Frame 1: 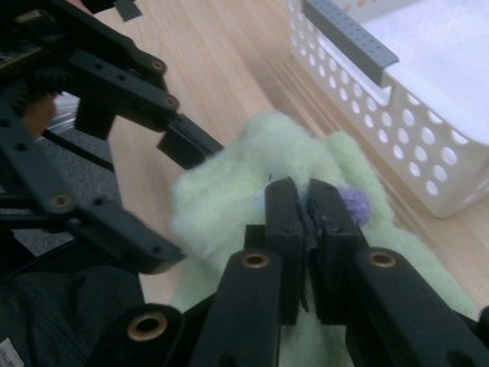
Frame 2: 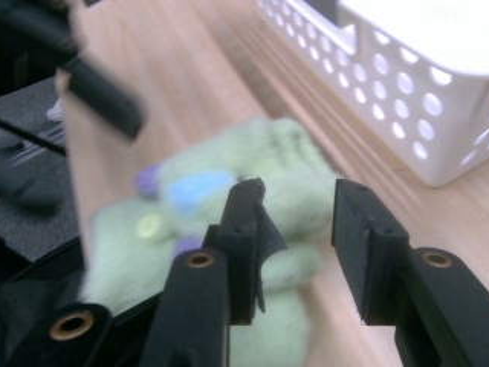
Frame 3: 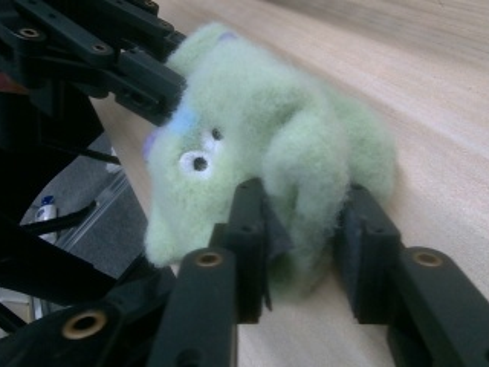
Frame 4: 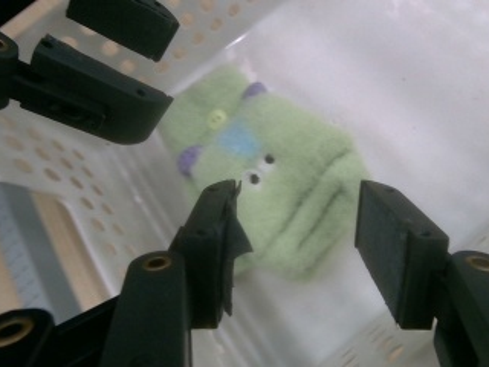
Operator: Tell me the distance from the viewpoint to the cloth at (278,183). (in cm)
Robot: 14.4 centimetres
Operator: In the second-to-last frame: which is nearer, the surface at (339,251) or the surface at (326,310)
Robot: the surface at (339,251)
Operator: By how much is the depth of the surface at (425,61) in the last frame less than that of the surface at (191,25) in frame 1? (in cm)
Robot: 15.0 centimetres
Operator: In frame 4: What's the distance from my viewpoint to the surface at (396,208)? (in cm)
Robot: 7.7 centimetres
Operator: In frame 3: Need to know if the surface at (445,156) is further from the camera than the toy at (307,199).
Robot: yes
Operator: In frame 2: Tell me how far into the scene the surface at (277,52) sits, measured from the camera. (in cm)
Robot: 23.7 centimetres
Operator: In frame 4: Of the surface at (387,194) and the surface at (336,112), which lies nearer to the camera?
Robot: the surface at (387,194)
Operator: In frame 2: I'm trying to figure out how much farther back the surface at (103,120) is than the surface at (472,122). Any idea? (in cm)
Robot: 5.4 centimetres
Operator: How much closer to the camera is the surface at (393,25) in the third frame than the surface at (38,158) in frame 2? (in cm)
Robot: 105.1 centimetres
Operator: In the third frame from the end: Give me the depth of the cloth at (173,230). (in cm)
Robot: 13.0 centimetres
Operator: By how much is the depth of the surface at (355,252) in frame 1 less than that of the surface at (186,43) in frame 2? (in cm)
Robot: 19.5 centimetres
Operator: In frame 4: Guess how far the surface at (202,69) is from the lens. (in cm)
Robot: 23.6 centimetres
